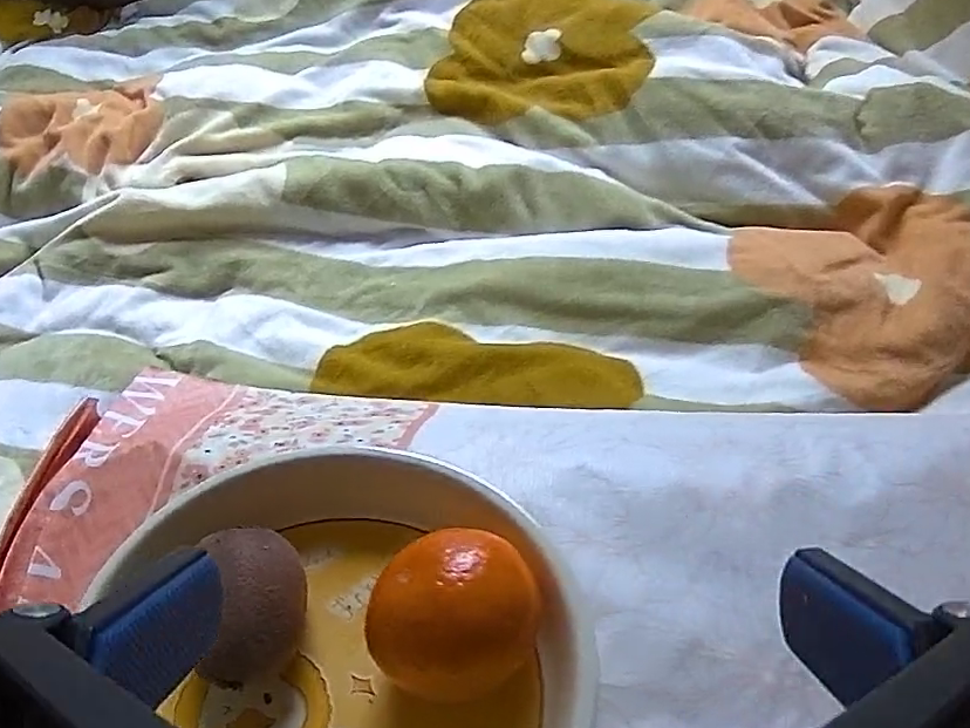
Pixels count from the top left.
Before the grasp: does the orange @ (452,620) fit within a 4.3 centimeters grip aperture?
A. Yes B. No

B

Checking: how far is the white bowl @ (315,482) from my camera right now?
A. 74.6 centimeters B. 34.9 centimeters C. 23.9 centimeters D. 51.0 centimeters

B

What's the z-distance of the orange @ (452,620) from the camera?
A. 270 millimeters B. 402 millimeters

A

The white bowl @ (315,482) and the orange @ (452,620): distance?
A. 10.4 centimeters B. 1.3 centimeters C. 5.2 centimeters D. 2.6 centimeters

A

